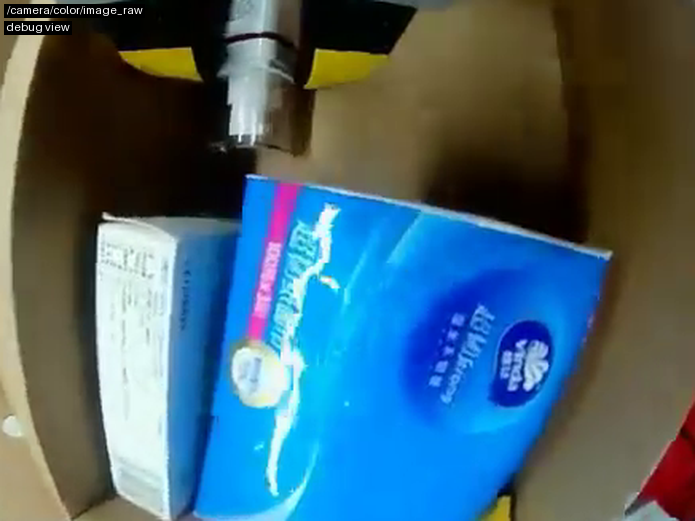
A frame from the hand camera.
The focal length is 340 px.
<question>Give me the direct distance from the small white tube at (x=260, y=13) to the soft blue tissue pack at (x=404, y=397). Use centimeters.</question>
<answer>Around 11.5 centimeters.</answer>
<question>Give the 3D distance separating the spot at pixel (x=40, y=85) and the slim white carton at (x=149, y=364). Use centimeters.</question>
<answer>Around 7.7 centimeters.</answer>
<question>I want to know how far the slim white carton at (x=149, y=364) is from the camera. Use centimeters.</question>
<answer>Around 7.5 centimeters.</answer>
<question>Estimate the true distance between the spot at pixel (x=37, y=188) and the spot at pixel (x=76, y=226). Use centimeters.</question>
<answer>Around 1.7 centimeters.</answer>
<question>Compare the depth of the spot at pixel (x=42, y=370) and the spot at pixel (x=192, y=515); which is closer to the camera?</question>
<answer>The spot at pixel (x=42, y=370).</answer>
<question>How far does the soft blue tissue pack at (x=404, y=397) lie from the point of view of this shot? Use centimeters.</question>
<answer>Around 7.2 centimeters.</answer>
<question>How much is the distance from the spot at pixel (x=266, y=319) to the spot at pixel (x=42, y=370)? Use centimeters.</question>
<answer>Around 6.8 centimeters.</answer>
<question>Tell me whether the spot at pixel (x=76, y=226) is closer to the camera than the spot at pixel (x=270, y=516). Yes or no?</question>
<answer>Yes.</answer>
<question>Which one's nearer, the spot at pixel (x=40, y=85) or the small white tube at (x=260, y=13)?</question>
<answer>The spot at pixel (x=40, y=85).</answer>
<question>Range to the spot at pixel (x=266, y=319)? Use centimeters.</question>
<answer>Around 7.6 centimeters.</answer>
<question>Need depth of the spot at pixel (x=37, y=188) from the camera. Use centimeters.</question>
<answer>Around 5.2 centimeters.</answer>
